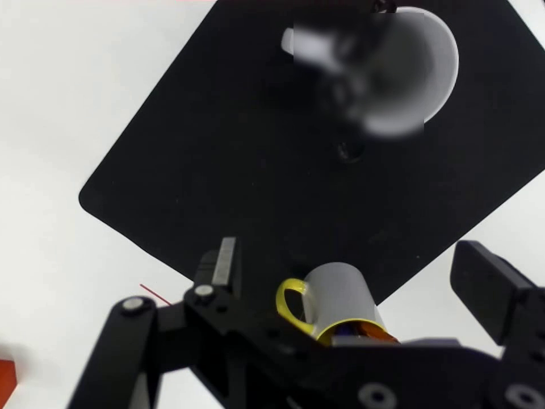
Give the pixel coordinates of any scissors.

The camera can't see the scissors from here.

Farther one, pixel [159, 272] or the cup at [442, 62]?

As for pixel [159, 272] and the cup at [442, 62], the farther away is pixel [159, 272].

